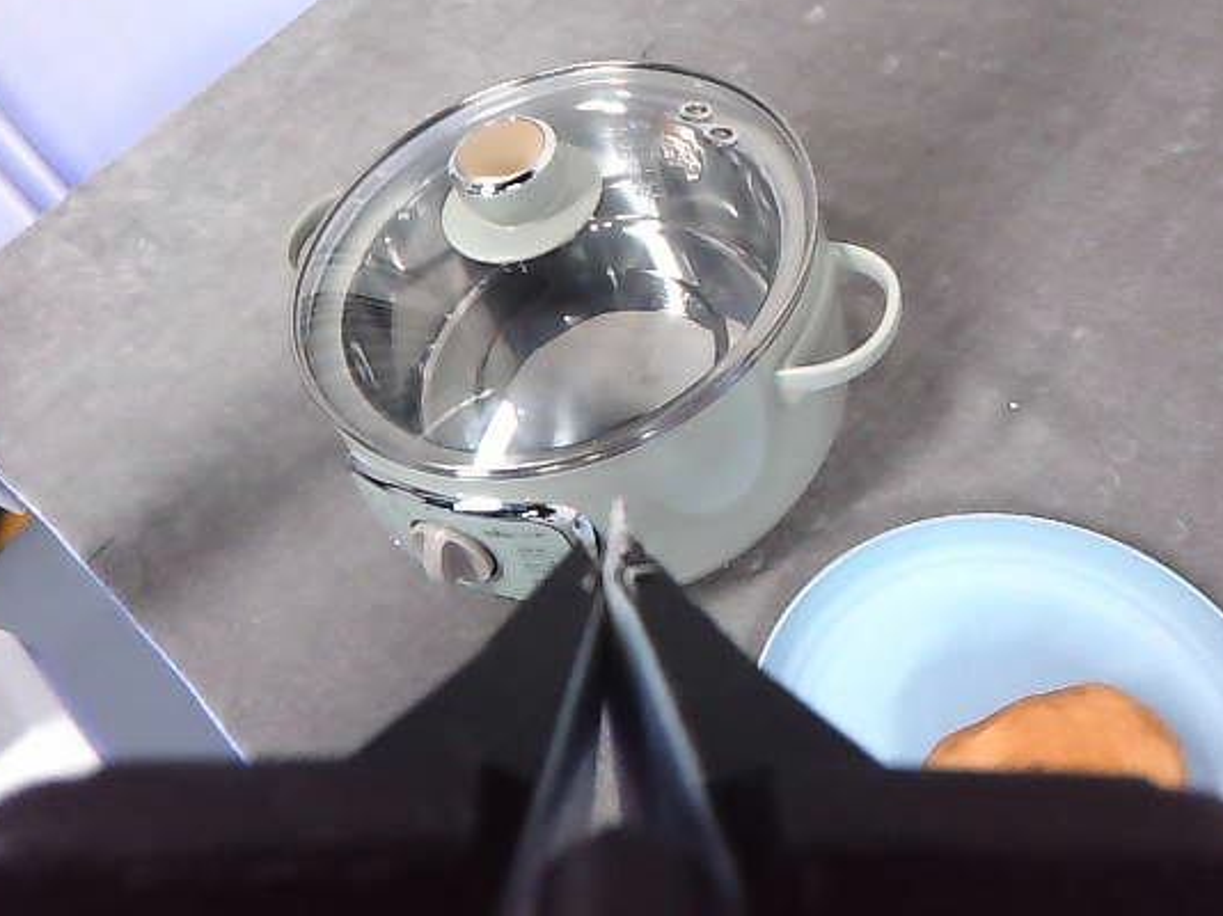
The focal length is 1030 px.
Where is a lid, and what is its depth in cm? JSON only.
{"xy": [440, 321], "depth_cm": 52.1}
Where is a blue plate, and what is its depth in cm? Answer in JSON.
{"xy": [953, 617], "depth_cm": 44.4}
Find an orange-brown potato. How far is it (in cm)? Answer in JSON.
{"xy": [1091, 731], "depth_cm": 35.9}
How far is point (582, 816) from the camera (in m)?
0.11
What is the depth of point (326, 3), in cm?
90.8
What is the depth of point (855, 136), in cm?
63.9
